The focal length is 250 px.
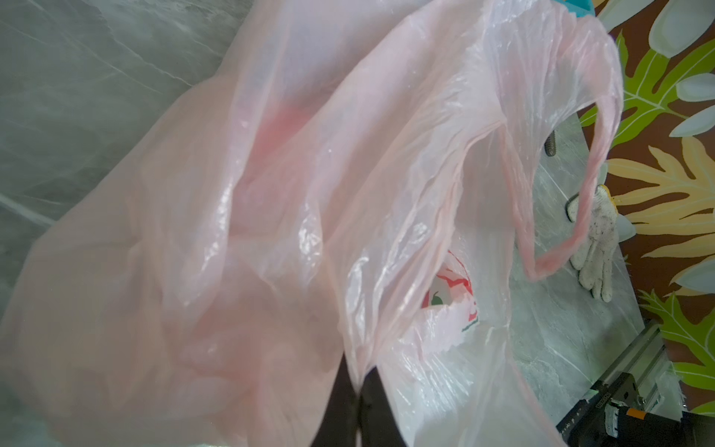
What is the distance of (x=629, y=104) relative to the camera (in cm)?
51.0

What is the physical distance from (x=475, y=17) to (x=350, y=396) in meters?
0.162

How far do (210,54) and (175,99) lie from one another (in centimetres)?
4.7

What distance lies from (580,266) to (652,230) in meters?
0.261

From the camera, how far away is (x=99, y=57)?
160 mm

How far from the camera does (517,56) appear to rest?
15.3cm

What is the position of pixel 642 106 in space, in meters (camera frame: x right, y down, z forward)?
(0.569, -0.212, 0.496)

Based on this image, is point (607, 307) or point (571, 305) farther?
point (607, 307)

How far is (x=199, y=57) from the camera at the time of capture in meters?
0.189

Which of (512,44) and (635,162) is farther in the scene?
(635,162)

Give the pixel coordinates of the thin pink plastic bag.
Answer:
(232, 232)

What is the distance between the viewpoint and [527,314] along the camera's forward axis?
31.5 cm

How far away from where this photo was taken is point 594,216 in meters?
0.448

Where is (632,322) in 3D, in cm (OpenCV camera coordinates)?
(50.3, 17.3, 45.5)

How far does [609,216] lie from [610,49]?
0.460 m

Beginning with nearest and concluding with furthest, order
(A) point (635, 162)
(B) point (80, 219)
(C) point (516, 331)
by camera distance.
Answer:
(B) point (80, 219) → (C) point (516, 331) → (A) point (635, 162)

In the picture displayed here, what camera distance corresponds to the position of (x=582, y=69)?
15.6 centimetres

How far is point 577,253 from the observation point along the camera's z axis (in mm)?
400
